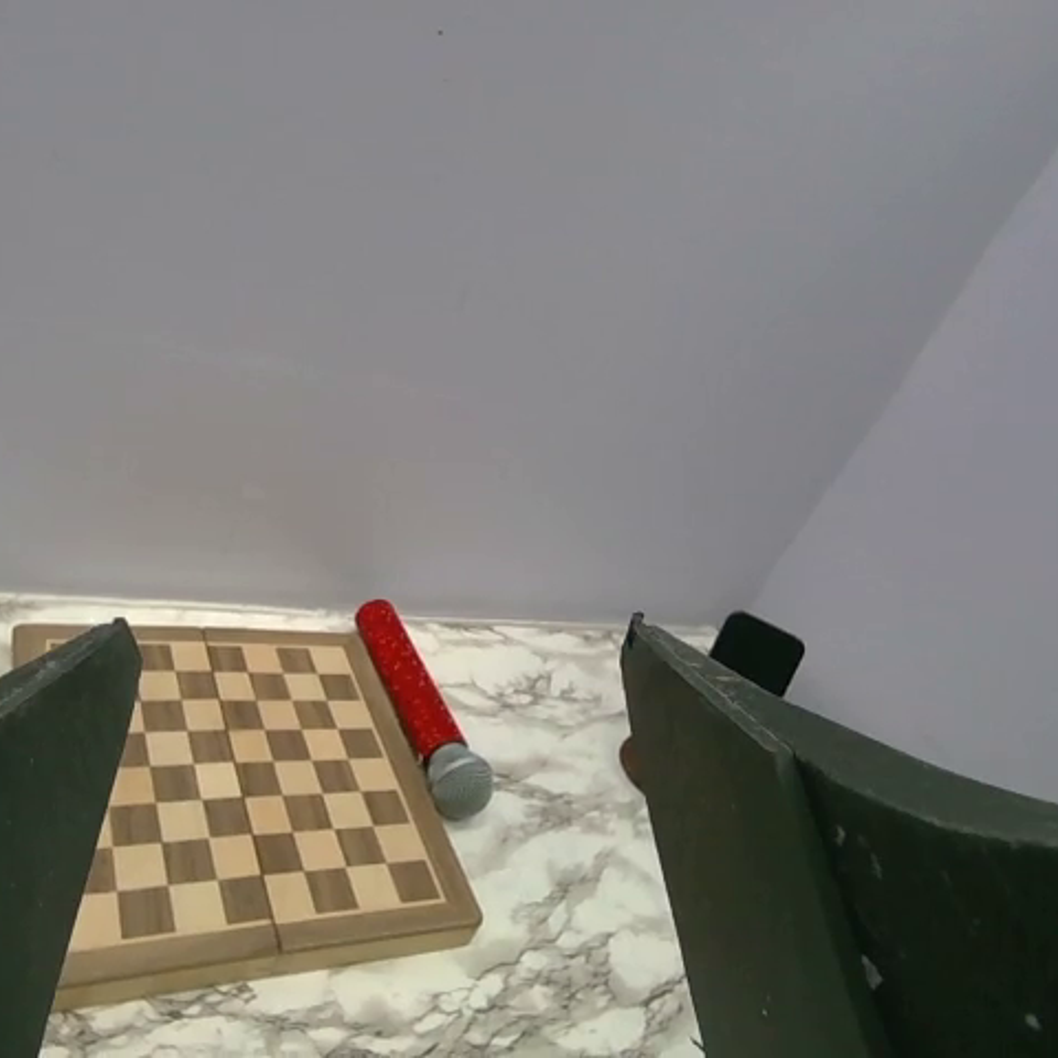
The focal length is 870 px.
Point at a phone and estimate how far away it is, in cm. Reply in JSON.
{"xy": [752, 649], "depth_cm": 74.6}
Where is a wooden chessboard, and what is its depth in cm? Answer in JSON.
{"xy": [272, 838], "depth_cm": 56.9}
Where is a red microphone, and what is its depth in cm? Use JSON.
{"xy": [459, 776], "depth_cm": 65.3}
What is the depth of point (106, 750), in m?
0.138
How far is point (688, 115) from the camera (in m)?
0.670
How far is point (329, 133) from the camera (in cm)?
58.7
